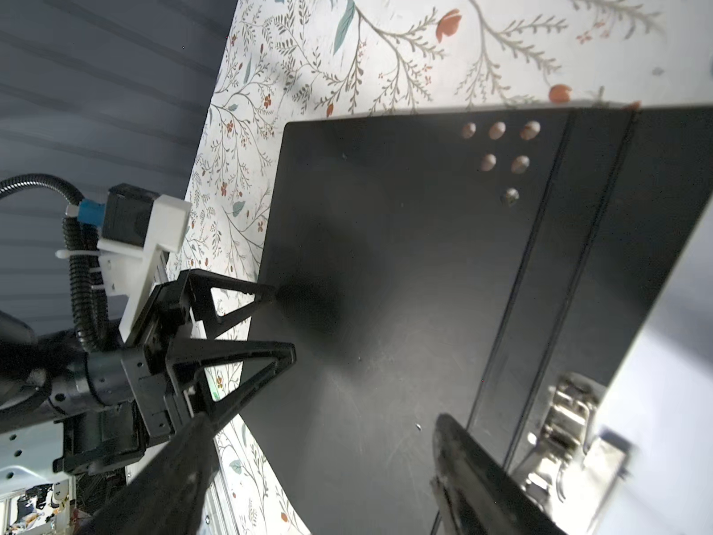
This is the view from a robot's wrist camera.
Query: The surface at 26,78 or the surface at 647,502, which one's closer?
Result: surface at 647,502
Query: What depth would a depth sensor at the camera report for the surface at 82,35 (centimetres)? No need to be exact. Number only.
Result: 33
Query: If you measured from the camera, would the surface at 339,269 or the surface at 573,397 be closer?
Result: surface at 573,397
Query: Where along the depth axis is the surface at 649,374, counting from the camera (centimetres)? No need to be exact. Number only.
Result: 13
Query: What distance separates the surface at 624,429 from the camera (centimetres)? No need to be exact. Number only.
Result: 13
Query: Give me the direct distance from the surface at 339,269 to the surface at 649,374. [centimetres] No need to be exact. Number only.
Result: 17
